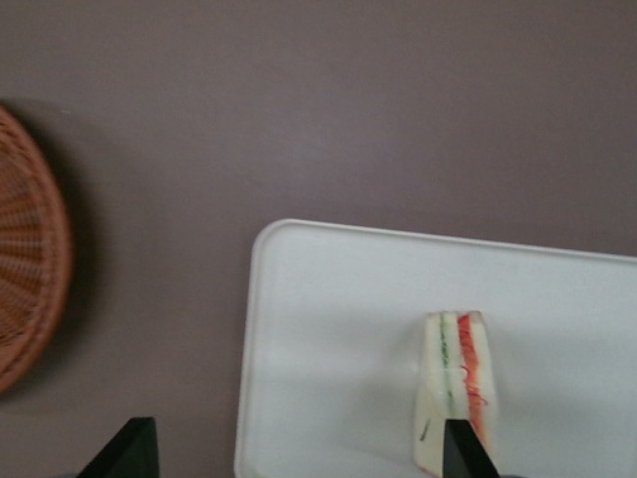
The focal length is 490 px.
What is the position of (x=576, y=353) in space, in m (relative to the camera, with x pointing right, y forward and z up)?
(0.229, 0.417, -0.101)

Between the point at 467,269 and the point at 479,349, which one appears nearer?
the point at 479,349

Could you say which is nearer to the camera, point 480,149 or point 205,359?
point 480,149

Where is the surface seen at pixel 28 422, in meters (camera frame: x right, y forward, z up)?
(-0.282, 0.477, -0.179)

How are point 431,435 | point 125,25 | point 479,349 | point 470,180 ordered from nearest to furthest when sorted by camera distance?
point 431,435 → point 479,349 → point 470,180 → point 125,25

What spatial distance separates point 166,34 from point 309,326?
289 mm

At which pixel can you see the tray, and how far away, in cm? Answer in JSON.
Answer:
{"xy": [338, 339], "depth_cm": 44.0}

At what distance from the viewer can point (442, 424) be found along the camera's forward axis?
35.7 centimetres

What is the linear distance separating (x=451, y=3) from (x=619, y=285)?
282 mm

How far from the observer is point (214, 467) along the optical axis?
0.460m

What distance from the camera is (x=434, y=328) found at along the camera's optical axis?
1.367 ft

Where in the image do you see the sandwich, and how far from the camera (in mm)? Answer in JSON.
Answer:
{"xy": [458, 387], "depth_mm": 373}

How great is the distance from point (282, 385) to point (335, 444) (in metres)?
0.074

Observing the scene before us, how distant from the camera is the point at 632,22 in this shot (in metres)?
0.404

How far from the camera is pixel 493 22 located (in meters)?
0.417

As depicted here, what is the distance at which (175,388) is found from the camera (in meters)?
0.461

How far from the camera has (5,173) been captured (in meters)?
0.453

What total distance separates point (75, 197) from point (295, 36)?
247 millimetres

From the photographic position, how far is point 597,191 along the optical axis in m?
0.412
